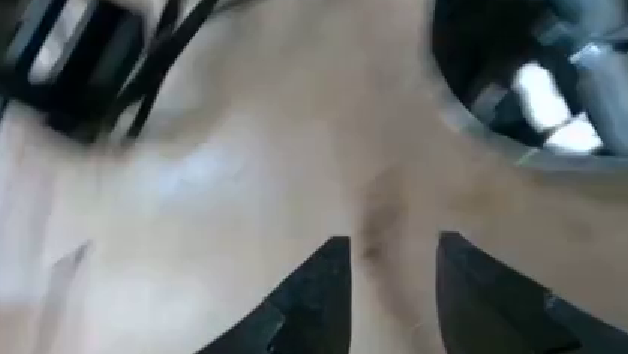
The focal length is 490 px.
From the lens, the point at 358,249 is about 5.4in away.
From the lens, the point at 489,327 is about 2.8in away.
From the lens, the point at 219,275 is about 6.6in away.
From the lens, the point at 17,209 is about 12.1in away.
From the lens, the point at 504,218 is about 4.5in away.
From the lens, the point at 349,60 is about 6.6in away.
